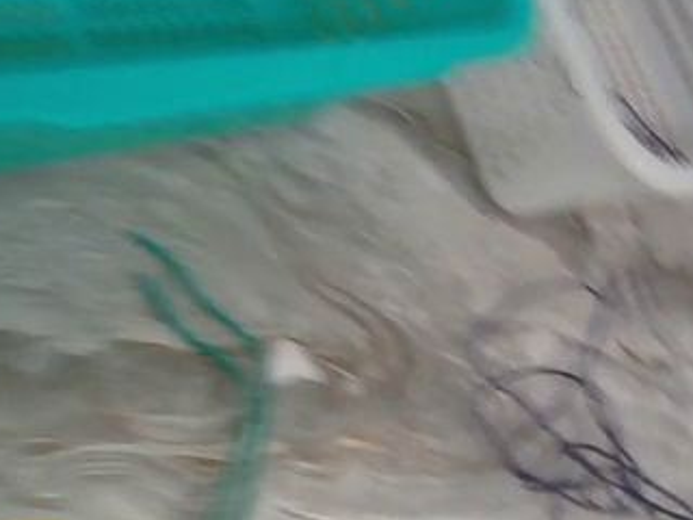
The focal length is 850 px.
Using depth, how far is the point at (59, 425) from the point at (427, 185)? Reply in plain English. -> About 201 millimetres.
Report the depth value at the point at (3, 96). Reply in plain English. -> Around 192 millimetres.
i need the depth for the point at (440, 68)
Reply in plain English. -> Approximately 276 millimetres.
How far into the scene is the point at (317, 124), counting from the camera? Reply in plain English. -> 380 millimetres or so.
